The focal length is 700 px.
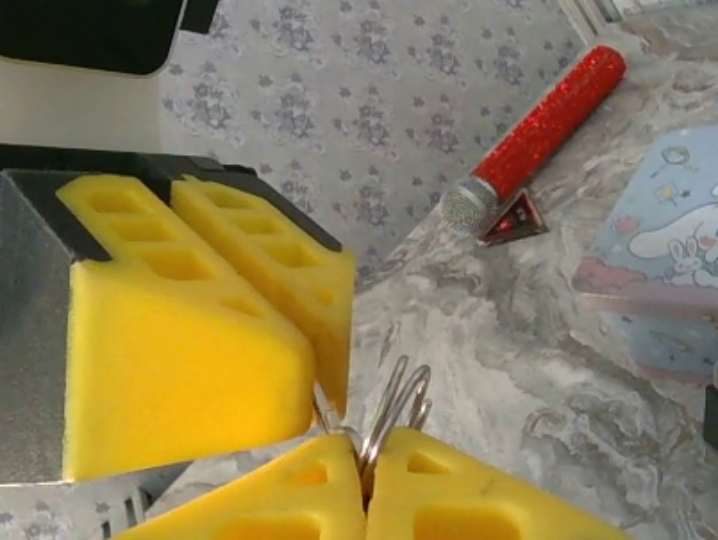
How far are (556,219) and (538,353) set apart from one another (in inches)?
5.57

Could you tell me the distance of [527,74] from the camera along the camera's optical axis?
0.805 metres

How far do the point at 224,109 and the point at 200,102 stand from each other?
0.077 ft

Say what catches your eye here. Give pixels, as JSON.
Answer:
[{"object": "ring", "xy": [400, 401]}]

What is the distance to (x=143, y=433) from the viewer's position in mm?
107

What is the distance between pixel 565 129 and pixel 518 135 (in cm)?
4.4

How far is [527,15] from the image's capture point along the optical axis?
2.585 feet

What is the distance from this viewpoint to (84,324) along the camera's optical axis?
0.105 meters

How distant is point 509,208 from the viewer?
611 mm

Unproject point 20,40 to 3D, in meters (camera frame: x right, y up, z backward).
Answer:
(-0.070, 0.048, -0.140)

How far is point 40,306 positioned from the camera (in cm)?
11.4

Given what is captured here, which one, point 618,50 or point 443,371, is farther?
point 618,50

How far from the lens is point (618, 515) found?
1.178 ft

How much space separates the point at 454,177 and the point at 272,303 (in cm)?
69.4

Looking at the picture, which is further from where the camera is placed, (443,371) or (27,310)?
(443,371)

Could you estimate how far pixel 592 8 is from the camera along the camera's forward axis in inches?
31.17

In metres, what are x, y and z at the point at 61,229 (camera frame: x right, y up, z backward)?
(-0.048, 0.007, -0.112)

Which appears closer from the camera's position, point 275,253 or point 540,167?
point 275,253
